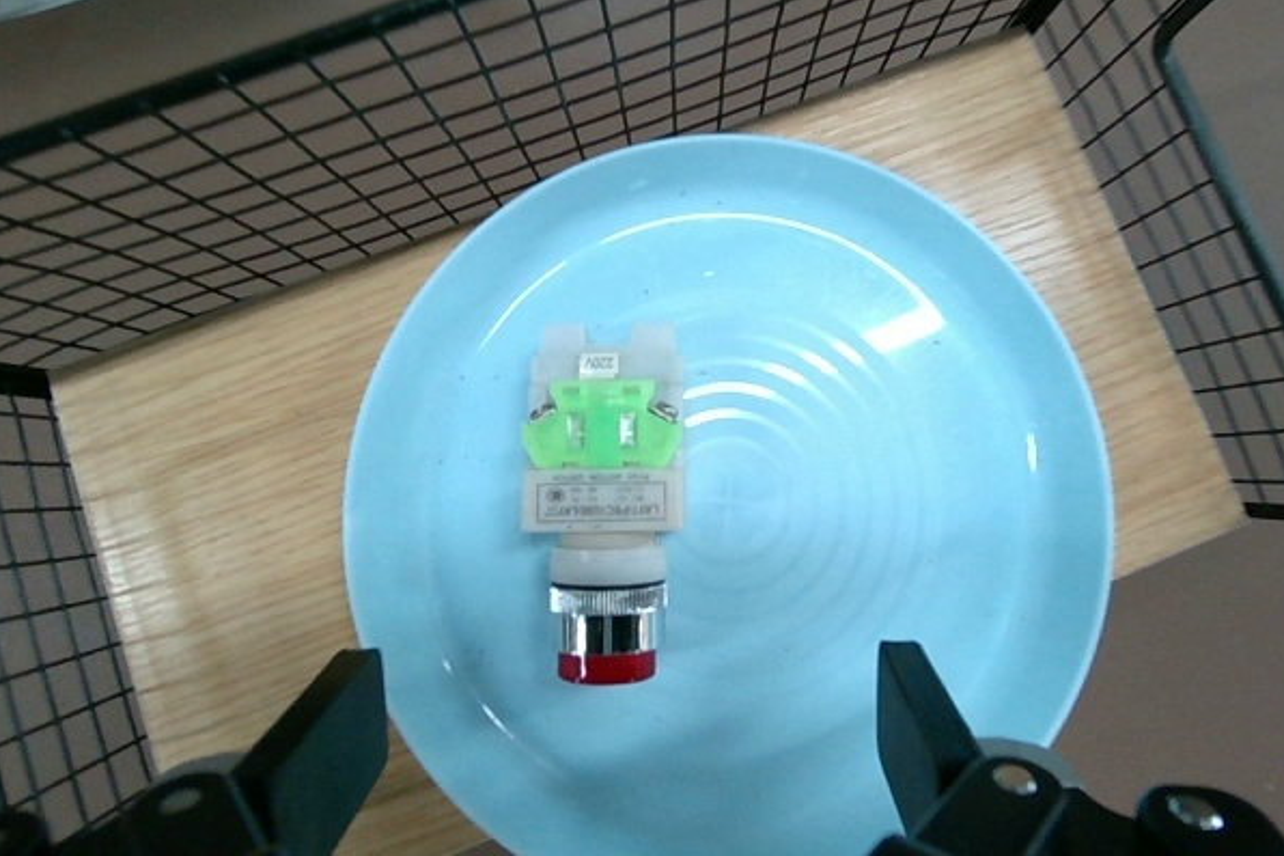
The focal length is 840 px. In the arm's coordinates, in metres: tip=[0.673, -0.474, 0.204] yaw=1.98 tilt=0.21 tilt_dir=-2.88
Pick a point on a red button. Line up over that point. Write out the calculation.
Red button: at (576, 667)
Spot straight below the gripper: (641, 632)
Error right in the picture ≈ -0.015 m
Error up in the picture ≈ -0.008 m
Picture right, in the arm's axes = (cos(yaw), sin(yaw)) = (cos(1.98), sin(1.98)) = (-0.398, 0.917)
Picture up, in the arm's axes = (-sin(yaw), cos(yaw)) = (-0.917, -0.398)
Move = error right × picture right + error up × picture up = -0.015 × (-0.398, 0.917) + (-0.008) × (-0.917, -0.398) = (0.013, -0.011) m
Target = tip + move = (0.673, -0.474) + (0.013, -0.011) = (0.686, -0.485) m
Distance to move = √(0.013² + (-0.011)²) = 0.017 m
Lined up before moving (within 0.02 m)? 0.017 < 0.02, so yes
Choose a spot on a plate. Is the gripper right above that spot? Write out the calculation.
Plate: at (901, 468)
Spot straight below the gripper: (641, 632)
Error right in the picture ≈ 0.068 m
Error up in the picture ≈ 0.036 m
Picture right, in the arm's axes = (cos(yaw), sin(yaw)) = (cos(1.98), sin(1.98)) = (-0.398, 0.917)
Picture up, in the arm's axes = (-sin(yaw), cos(yaw)) = (-0.917, -0.398)
Move = error right × picture right + error up × picture up = 0.068 × (-0.398, 0.917) + 0.036 × (-0.917, -0.398) = (-0.060, 0.048) m
Target = tip + move = (0.673, -0.474) + (-0.060, 0.048) = (0.613, -0.426) m
Distance to move = √((-0.060)² + 0.048²) = 0.077 m
Lined up (within 0.02 m)? 0.077 ≥ 0.02, so no
